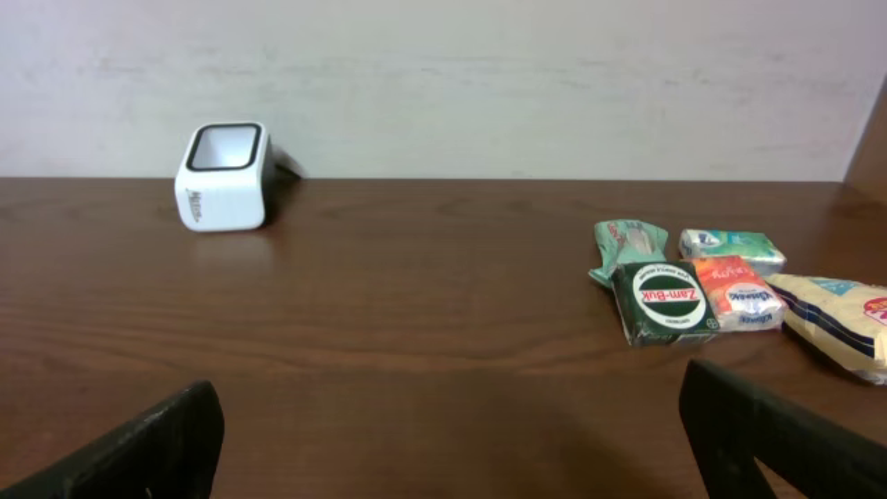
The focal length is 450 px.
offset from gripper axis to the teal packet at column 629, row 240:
right 0.175 m and down 0.096 m
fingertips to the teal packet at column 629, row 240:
0.370 m
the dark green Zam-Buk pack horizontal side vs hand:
right
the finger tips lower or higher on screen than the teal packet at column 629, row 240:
lower
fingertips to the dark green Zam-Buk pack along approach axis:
0.214 m
